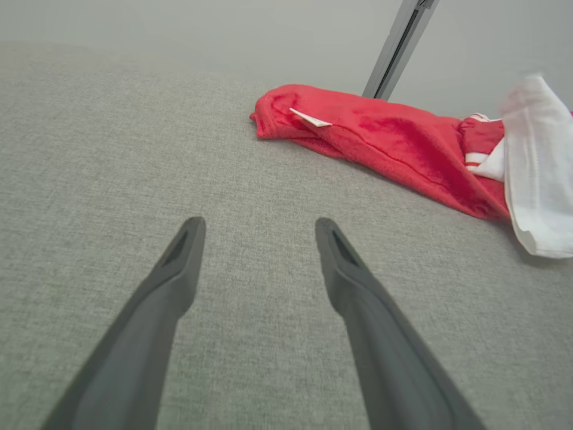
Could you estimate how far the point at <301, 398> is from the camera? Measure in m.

0.121 m

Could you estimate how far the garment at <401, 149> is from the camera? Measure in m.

0.242 m

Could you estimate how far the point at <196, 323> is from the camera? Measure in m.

0.129 m

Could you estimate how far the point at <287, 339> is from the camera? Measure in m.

0.135 m

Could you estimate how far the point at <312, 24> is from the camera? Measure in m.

0.586 m

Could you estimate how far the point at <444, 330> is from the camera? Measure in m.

0.159 m

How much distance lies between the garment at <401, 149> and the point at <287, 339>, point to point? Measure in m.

0.180 m

